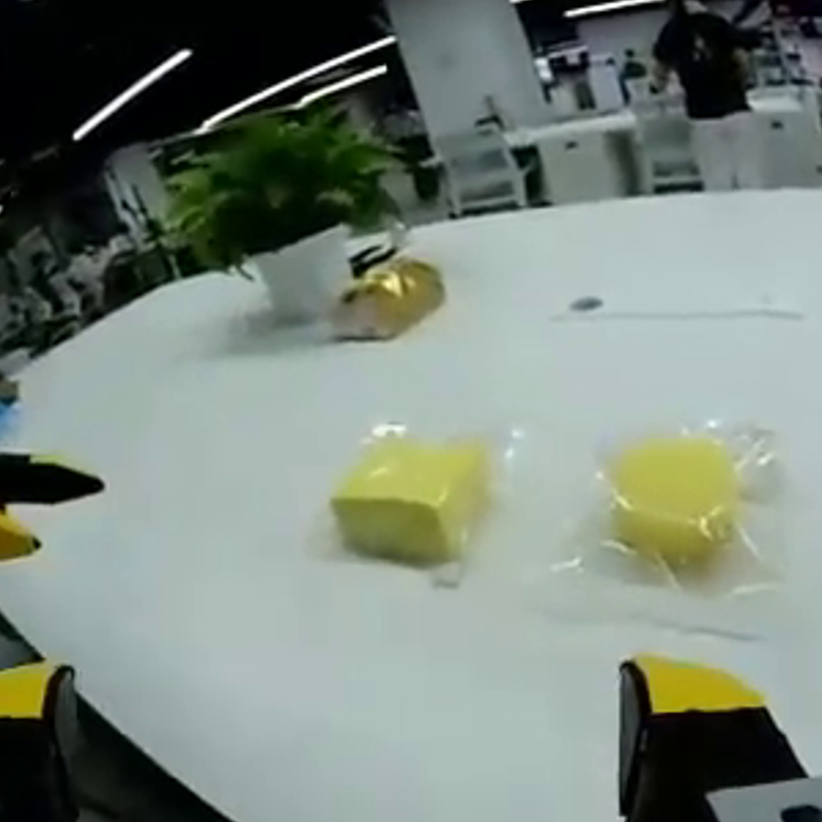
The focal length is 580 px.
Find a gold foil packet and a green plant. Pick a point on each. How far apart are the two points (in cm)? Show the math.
Gold foil packet: pixel (401, 291), depth: about 72.1 cm
Green plant: pixel (283, 179), depth: about 79.4 cm
Offset across the image: about 24.9 cm
Depth offset = 79.4 - 72.1 = 7.3 cm
Straight-line distance = sqrt(offset across the image^2 + depth offset^2) = sqrt(24.9^2 + 7.3^2) = 25.9 cm
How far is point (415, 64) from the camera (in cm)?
460.3
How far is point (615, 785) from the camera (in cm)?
18.4
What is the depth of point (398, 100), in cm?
494.0
